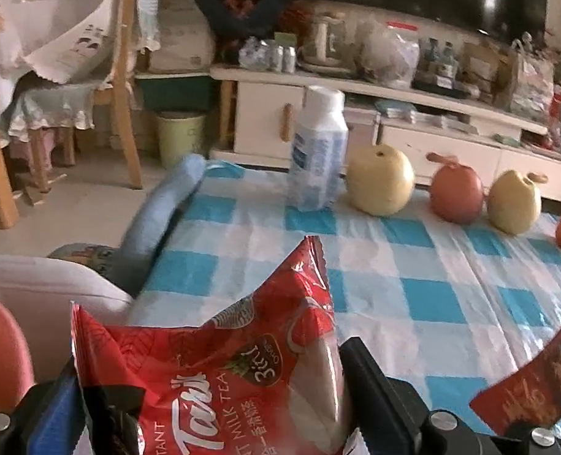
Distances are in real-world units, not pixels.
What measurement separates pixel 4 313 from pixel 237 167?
38.6 centimetres

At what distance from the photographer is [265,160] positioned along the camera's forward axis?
56.69 inches

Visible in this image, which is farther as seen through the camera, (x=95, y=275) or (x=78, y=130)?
(x=78, y=130)

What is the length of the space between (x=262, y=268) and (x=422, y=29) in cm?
154.8

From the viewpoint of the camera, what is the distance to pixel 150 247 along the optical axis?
1.125ft

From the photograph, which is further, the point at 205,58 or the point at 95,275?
the point at 205,58

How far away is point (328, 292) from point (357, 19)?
5.227ft

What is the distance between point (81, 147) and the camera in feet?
5.51

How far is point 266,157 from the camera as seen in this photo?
1.44 metres

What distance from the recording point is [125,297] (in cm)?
28.0

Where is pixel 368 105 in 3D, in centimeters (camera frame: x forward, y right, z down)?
(136.8, 34.6, -46.5)

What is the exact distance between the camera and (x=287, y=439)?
8.1 cm

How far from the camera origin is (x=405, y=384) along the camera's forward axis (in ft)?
0.29

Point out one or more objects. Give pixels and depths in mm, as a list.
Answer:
- red instant milk tea packet (221, 393): 88 mm
- green bucket (180, 136): 1442 mm

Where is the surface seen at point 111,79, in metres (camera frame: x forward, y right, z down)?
(1.130, -0.560, -0.522)

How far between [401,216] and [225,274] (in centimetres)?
23.4

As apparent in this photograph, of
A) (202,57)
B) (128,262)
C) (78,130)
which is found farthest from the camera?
(78,130)

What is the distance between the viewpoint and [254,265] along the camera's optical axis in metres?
0.33
